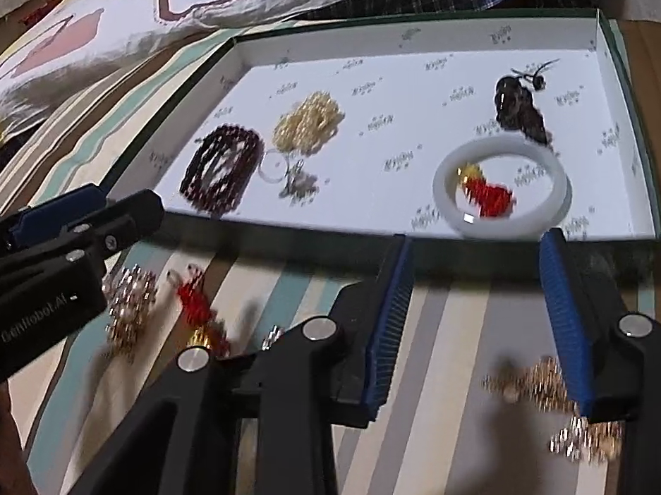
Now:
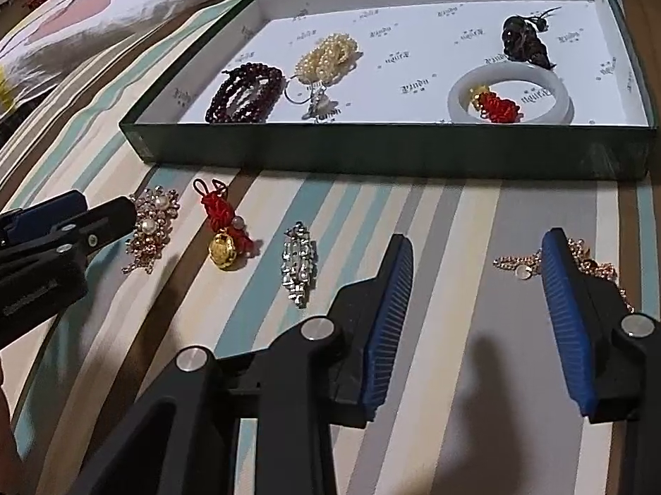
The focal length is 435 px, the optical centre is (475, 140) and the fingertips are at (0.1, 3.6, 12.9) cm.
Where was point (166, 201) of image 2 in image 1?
[142, 285]
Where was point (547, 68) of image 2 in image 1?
[544, 142]
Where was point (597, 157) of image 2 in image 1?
[595, 265]
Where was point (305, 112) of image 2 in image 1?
[282, 190]
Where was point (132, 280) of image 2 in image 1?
[116, 366]
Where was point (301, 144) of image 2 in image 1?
[277, 233]
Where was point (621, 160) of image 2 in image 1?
[621, 266]
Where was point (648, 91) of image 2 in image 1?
[655, 180]
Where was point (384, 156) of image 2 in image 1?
[364, 253]
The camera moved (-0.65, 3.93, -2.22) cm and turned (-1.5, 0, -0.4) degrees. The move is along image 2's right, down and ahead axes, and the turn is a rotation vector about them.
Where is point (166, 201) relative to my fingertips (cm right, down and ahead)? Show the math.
Match in image 1: (142, 285)
Lens distortion: too large to triangulate
Depth ≈ 20.3 cm
Right of the camera ≈ -17.9 cm
Down from the camera ≈ 3.5 cm
Offset = (right, down, depth) − fingertips = (-17.9, 3.5, 20.3) − (0.1, 3.6, 12.9) = (-18.0, -0.1, 7.4) cm
Is that point where the fingertips would close? no
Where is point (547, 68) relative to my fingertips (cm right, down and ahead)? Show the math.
Match in image 1: (544, 142)
Lens distortion: small
With the camera's turn undone = (544, 142) rotated by (1.5, 0, 0.4) degrees = (544, 131)
Parallax in y = 131 − 68 = 63 px
Pixels from centre = 131 − 140 = -9 px
Depth = (focal length × move down − pixels from centre × move ahead) ÷ parallax = (435 × 3.93 − (-9) × (-2.22)) ÷ 63 = (1709.55 − 19.98) ÷ 63 = 1689.57 ÷ 63 = 26.8 cm
Right of the camera ≈ 4.5 cm
Down from the camera ≈ -4.6 cm
Offset = (right, down, depth) − fingertips = (4.5, -4.6, 26.8) − (0.1, 3.6, 12.9) = (4.4, -8.2, 13.9) cm
Is that point where the fingertips would close? no
